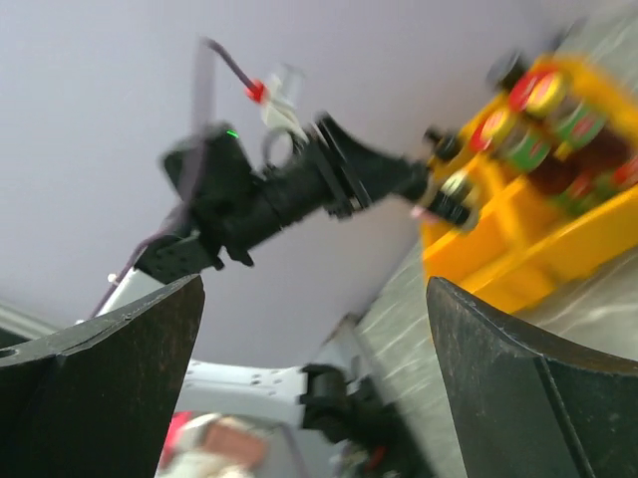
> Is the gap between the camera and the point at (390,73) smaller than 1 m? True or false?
True.
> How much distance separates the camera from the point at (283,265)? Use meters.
Approximately 0.805 m.
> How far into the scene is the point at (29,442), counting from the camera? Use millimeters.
Approximately 67 mm.
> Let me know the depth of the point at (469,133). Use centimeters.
Approximately 66.7 cm.
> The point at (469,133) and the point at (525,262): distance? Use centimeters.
Approximately 31.0 cm.
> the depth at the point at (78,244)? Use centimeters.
Approximately 70.9 cm.
